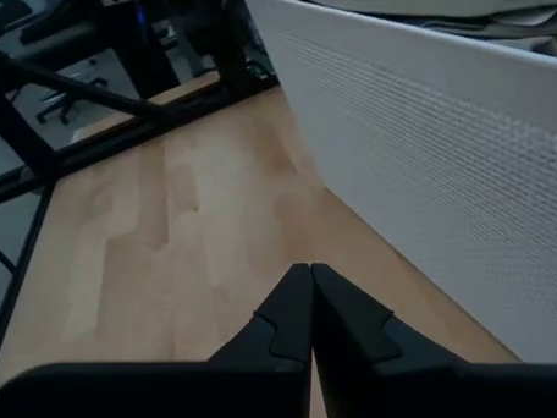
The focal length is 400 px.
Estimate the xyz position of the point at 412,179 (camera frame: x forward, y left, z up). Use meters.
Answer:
(0.247, -0.083, 0.018)

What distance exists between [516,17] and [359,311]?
0.591 feet

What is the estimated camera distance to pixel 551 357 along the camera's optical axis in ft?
0.738

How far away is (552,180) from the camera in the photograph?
0.146 metres

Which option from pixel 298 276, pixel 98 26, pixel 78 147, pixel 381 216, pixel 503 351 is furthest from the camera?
pixel 98 26

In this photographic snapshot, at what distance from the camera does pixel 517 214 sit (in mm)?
176

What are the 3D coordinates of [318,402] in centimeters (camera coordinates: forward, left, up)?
(28.3, -2.9, -14.0)

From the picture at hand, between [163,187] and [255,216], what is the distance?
0.581ft

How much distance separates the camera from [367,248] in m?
0.369

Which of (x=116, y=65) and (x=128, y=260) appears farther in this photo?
(x=116, y=65)

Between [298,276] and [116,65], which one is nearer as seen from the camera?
[298,276]

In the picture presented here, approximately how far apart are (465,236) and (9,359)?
1.480ft

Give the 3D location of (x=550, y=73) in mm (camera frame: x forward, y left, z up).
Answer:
(120, -82, 41)

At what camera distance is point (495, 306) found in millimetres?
251

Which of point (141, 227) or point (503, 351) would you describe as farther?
point (141, 227)

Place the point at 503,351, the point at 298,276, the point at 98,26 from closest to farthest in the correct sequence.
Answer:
the point at 298,276 < the point at 503,351 < the point at 98,26

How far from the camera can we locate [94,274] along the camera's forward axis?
463 mm

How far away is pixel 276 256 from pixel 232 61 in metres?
0.380

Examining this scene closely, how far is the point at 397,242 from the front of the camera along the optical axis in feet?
1.119

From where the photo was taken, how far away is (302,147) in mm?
520

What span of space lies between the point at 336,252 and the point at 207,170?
0.250m

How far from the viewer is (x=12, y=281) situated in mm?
500
